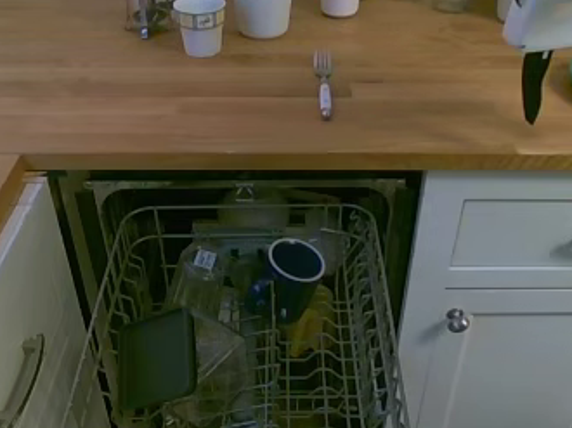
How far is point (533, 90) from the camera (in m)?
0.786
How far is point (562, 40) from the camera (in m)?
0.743
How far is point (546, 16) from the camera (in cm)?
71.9
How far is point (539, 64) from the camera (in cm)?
76.3
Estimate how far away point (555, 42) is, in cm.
74.2
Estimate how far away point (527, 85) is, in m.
0.793
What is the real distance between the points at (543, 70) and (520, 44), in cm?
5.7
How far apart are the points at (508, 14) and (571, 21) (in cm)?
6.6
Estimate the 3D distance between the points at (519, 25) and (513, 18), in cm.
1.2
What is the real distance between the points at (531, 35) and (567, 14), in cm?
4.3
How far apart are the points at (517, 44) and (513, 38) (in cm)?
0.7
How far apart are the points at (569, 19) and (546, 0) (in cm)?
4.2
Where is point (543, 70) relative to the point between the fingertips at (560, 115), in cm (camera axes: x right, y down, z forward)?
-4.5, -4.1, -6.1
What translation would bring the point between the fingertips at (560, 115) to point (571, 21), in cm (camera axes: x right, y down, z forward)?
-3.1, -8.4, -9.9
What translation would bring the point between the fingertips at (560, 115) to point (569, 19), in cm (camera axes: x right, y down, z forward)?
-3.3, -8.6, -10.1
